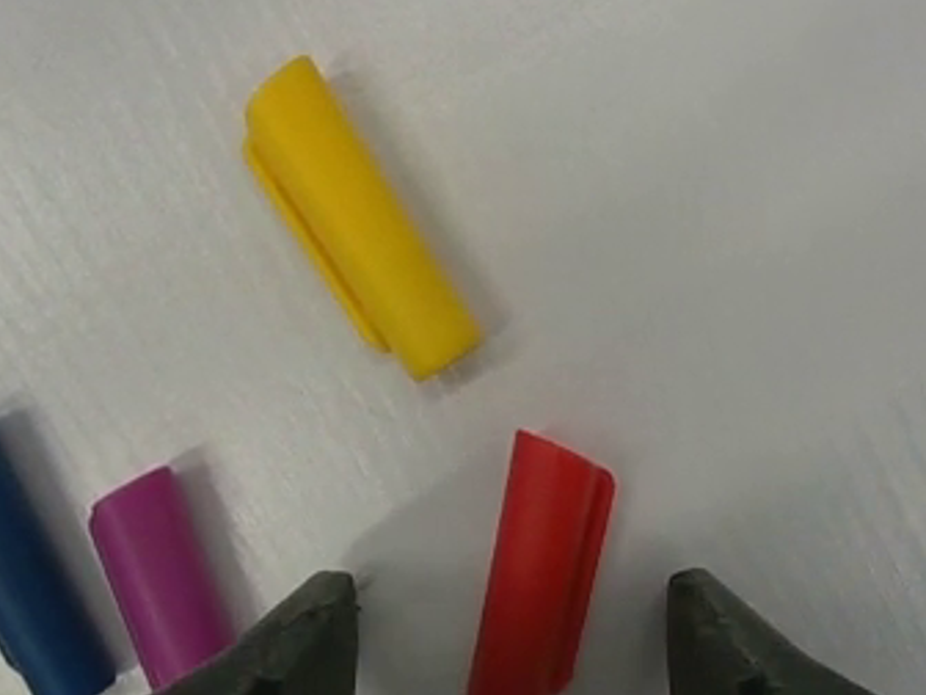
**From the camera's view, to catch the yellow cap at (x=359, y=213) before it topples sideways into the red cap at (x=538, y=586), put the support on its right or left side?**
right

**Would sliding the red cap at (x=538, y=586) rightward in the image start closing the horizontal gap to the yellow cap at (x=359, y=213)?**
no

